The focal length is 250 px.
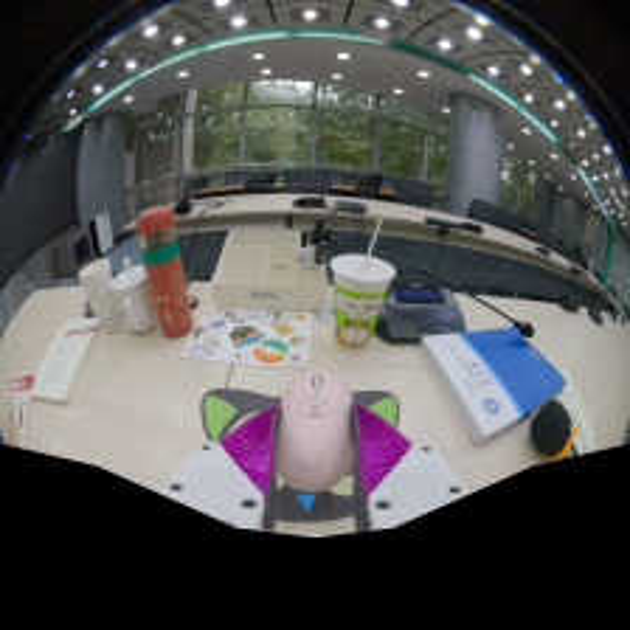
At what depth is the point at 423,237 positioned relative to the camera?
4.759 feet

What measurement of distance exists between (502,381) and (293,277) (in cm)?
41.7

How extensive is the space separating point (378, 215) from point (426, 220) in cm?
32.1

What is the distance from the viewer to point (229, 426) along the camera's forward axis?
0.847 feet

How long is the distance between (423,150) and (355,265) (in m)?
5.45

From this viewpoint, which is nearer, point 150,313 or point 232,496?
point 232,496

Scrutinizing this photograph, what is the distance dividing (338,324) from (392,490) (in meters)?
0.30

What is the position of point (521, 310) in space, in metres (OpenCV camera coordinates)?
(0.633, -0.010, 0.550)

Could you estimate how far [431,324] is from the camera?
0.41 meters

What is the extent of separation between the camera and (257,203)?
1585 mm

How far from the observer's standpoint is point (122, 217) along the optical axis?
3444 millimetres

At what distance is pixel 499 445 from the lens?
224 mm

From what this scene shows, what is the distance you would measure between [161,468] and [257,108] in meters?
5.28

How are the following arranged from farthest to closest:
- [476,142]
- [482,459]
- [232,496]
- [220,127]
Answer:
[220,127] → [476,142] → [482,459] → [232,496]

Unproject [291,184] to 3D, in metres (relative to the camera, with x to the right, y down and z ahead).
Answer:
(-0.239, -1.279, 2.178)

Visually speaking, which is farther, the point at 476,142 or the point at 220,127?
the point at 220,127

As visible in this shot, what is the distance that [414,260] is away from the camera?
199.0cm

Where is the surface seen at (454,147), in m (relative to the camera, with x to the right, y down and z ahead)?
(2.237, -2.684, 2.761)

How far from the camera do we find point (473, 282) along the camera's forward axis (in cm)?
200.8

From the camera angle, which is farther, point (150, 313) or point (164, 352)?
point (150, 313)

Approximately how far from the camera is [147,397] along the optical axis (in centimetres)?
27.1

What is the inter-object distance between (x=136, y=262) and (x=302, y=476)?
333.3 centimetres

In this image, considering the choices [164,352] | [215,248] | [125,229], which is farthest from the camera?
[215,248]
